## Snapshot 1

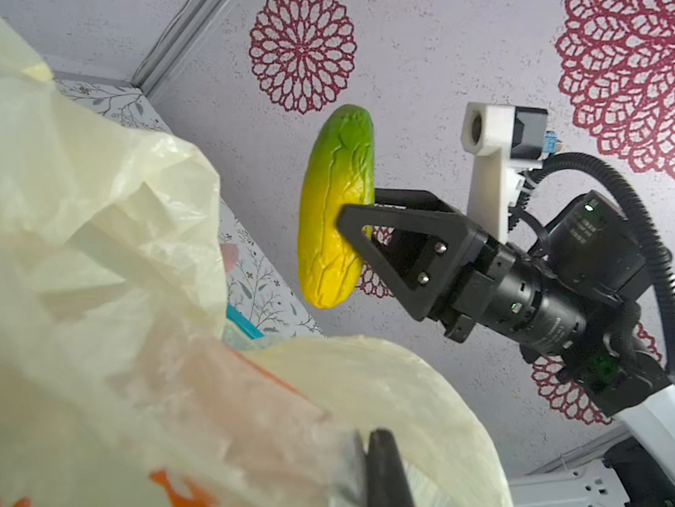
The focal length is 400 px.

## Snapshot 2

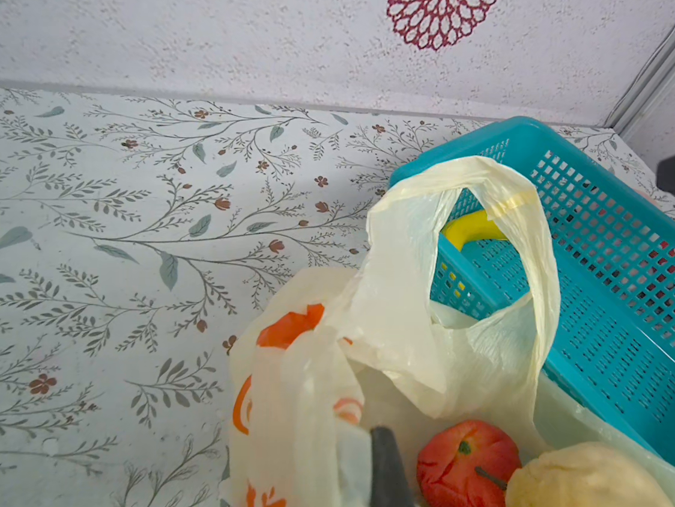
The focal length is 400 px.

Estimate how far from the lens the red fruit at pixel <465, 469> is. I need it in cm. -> 25.3 cm
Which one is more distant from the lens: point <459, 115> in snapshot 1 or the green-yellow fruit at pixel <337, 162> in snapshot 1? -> point <459, 115> in snapshot 1
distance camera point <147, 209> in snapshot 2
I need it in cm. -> 40.7 cm
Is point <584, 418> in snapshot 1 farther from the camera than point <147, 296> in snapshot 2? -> yep
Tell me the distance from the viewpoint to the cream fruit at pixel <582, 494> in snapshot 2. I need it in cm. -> 18.2 cm
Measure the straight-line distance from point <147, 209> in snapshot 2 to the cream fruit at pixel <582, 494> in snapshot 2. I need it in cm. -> 39.8 cm
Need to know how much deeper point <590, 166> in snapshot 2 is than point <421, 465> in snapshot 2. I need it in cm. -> 15.1 cm
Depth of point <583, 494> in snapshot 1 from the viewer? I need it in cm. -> 42.9 cm
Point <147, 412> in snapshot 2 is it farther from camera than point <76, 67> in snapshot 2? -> nope
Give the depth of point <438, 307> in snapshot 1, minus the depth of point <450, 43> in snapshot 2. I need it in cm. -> -31.7 cm
